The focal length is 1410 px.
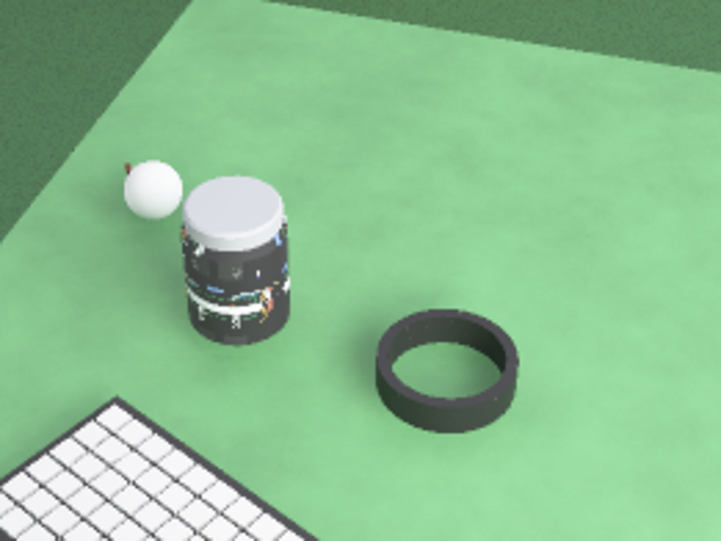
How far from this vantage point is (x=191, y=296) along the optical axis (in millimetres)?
942

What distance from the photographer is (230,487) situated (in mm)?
845

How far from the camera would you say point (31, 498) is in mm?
832

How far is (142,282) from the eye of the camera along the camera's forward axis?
39.66 inches

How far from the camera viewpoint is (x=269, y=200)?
0.919 m

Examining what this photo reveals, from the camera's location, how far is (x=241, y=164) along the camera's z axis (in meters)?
1.117

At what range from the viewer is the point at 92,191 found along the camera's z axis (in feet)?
3.570

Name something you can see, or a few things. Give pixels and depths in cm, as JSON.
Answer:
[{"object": "jar", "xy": [236, 260], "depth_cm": 90.2}, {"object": "ball", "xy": [153, 189], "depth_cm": 103.2}]
